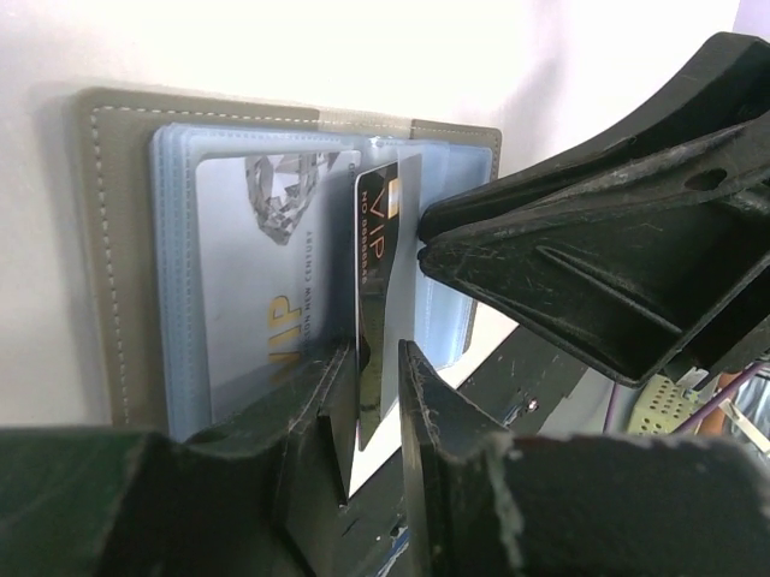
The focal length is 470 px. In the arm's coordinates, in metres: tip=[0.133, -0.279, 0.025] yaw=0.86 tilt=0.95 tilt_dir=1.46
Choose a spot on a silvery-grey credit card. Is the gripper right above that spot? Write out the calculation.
Silvery-grey credit card: pixel (273, 210)
Spot straight below the gripper: (374, 343)
Gap right in the picture ≈ -0.027 m
Gap up in the picture ≈ 0.047 m
Picture right, in the arm's axes = (cos(yaw), sin(yaw)) = (cos(0.86), sin(0.86)) = (0.652, 0.758)
Picture up, in the arm's axes = (-sin(yaw), cos(yaw)) = (-0.758, 0.652)
Move = gap right * picture right + gap up * picture up = -0.027 * (0.652, 0.758) + 0.047 * (-0.758, 0.652) = (-0.053, 0.010) m
New position = tip + move = (0.133, -0.279) + (-0.053, 0.010) = (0.080, -0.269) m
Distance to move = sqrt((-0.053)^2 + 0.010^2) = 0.054 m
Lined up (within 0.02 m)? 0.054 >= 0.02, so no
